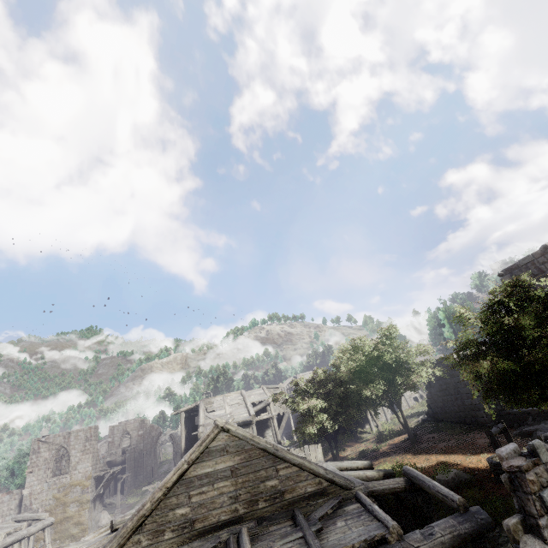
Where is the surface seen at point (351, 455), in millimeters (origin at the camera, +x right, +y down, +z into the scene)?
(7194, 16892, 25438)

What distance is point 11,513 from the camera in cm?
2834

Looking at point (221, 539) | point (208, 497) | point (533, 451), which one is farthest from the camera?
point (208, 497)

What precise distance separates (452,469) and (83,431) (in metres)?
37.2

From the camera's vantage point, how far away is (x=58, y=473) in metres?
33.7

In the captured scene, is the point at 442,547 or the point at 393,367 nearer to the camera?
the point at 442,547

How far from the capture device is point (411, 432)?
19.9 m

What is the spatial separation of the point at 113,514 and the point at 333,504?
44.2 meters

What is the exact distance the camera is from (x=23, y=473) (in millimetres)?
34375

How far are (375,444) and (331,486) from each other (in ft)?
56.5

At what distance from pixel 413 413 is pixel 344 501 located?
2526 centimetres

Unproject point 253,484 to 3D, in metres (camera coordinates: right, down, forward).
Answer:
(-0.72, 7.26, 9.46)

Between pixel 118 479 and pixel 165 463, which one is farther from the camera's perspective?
pixel 165 463

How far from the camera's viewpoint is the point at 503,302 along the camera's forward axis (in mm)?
10508

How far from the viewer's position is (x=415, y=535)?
7.73 metres

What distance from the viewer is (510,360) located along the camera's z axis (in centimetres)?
1005

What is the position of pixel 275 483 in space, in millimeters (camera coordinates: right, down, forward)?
(45, 7306, 9562)

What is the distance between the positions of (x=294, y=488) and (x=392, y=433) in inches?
776

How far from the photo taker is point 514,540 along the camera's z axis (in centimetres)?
662

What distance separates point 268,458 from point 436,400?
20564 mm

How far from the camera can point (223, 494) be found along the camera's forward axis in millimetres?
9219

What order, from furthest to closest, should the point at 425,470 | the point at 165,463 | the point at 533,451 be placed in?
the point at 165,463 → the point at 425,470 → the point at 533,451

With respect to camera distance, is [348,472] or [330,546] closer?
[330,546]
